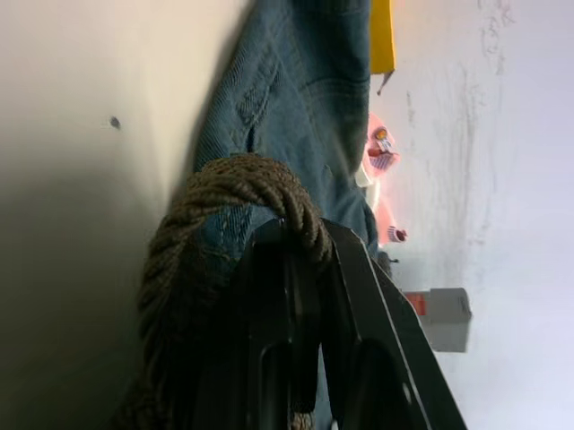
So how much further back is the spot at pixel (341, 20) than the belt at (243, 178), then, in cm?
15 centimeters
From the camera, how far is the spot at pixel (336, 242), in cm?
7 centimeters
From the camera, how far is the spot at pixel (344, 250), in cm?
7 centimeters
